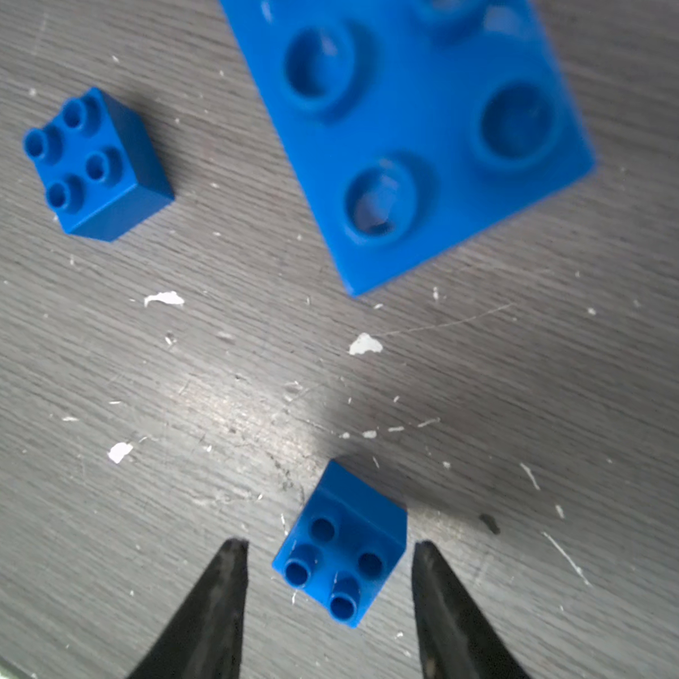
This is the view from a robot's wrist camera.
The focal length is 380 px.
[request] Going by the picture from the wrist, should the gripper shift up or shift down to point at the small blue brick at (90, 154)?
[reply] up
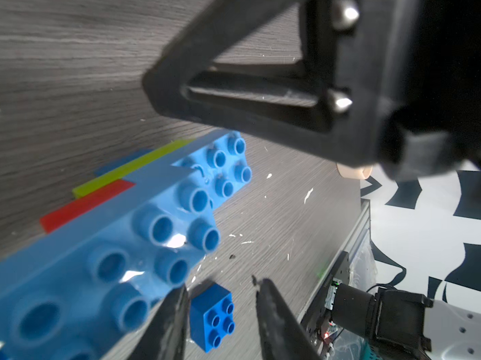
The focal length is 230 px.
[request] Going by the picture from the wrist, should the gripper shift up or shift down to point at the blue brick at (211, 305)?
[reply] down
